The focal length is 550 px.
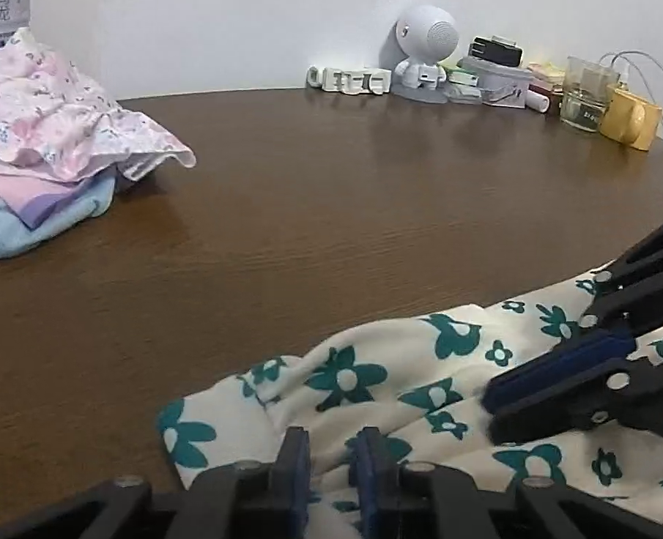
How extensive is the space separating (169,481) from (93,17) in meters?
0.52

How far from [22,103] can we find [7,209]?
0.12 m

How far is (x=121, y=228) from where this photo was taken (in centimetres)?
30.0

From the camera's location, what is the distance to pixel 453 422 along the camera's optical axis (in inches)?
7.10

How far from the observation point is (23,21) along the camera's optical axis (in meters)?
0.41

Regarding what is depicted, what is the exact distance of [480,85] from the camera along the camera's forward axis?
30.17 inches

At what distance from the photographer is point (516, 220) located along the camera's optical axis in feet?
1.28

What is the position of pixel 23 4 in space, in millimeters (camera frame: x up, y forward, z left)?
(252, 403, 283)

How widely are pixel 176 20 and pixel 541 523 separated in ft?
2.02

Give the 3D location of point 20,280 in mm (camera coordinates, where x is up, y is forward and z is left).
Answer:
(-3, 244, 157)

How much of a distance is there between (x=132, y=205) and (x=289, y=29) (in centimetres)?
41.1

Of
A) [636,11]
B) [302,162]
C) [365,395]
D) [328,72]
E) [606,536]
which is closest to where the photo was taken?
[606,536]

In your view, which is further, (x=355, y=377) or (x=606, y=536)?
(x=355, y=377)

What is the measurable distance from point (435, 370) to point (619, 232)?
30.6cm

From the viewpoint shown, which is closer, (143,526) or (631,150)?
(143,526)

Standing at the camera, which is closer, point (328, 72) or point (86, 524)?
point (86, 524)

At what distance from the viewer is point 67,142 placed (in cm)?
30.6

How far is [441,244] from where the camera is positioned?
33.8 centimetres

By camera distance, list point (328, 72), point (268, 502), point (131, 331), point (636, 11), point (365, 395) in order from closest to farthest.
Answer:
point (268, 502), point (365, 395), point (131, 331), point (328, 72), point (636, 11)

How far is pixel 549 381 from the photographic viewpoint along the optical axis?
0.18 meters

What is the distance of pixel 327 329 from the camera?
24.4 centimetres

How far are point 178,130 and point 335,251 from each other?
0.24m

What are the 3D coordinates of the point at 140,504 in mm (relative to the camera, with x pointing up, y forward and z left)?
(-40, 84, 33)
